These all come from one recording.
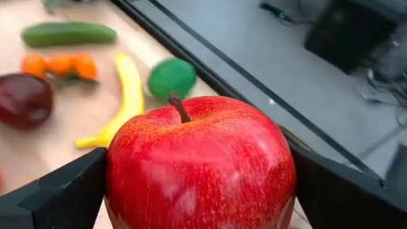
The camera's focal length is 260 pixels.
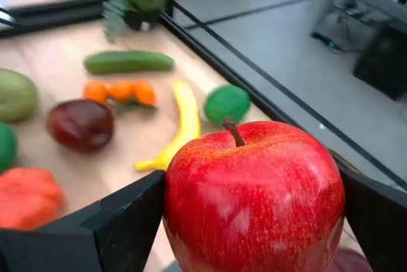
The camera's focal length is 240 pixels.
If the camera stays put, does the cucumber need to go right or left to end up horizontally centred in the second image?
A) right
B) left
A

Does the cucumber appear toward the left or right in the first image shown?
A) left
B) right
A

